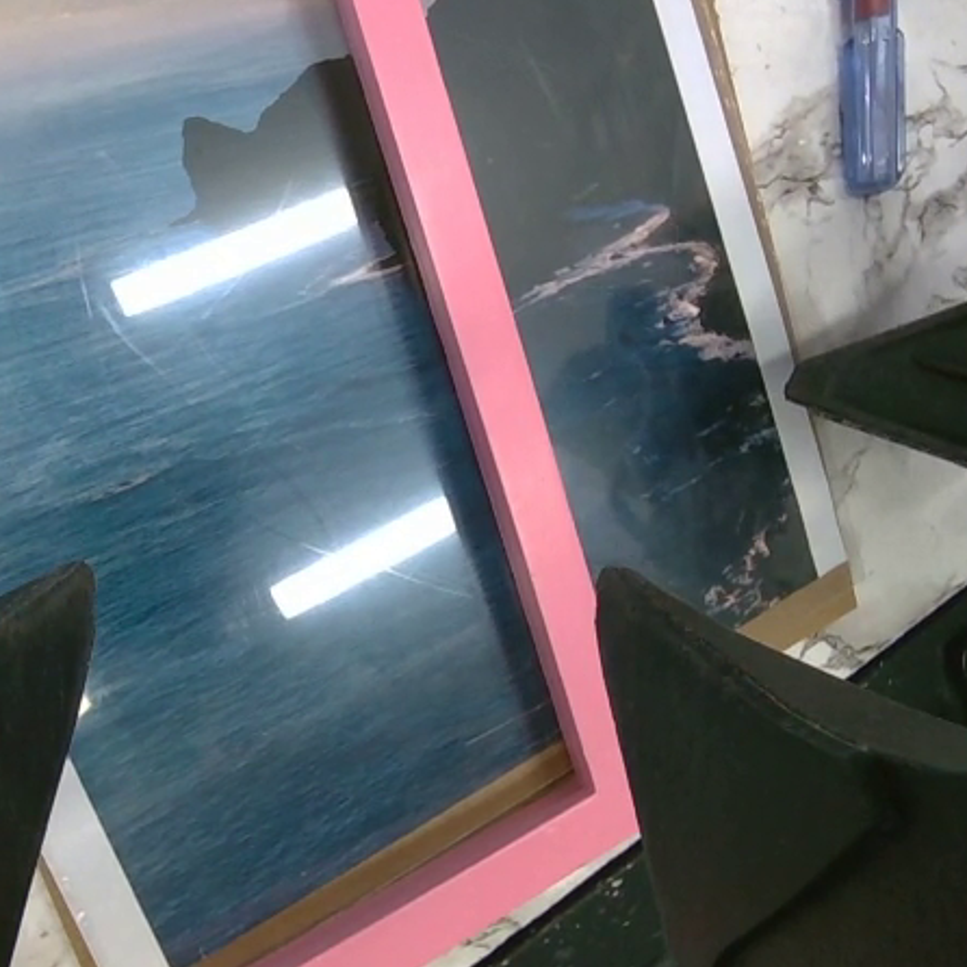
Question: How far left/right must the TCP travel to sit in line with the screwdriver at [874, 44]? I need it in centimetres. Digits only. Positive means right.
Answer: 19.5

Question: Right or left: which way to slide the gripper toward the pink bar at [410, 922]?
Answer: right

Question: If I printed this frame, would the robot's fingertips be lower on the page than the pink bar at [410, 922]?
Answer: no

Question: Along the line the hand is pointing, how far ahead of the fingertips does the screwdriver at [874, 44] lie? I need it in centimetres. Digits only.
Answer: 25.2

